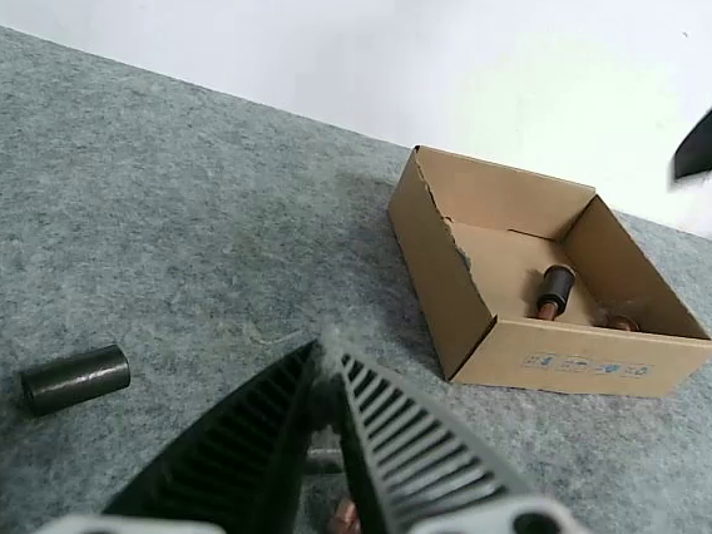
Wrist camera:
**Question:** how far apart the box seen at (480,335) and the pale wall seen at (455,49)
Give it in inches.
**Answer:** 10.3 in

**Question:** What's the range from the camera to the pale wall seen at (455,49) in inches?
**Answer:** 17.2 in

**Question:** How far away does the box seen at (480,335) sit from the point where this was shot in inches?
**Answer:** 10.5 in

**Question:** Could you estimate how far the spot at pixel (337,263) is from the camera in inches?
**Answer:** 13.0 in

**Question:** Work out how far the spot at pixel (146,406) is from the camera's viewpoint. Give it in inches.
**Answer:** 8.7 in

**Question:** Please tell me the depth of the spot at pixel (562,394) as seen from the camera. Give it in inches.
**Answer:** 12.5 in

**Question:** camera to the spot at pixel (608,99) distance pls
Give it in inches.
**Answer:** 18.8 in

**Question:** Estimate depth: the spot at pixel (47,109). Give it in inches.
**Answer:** 13.4 in

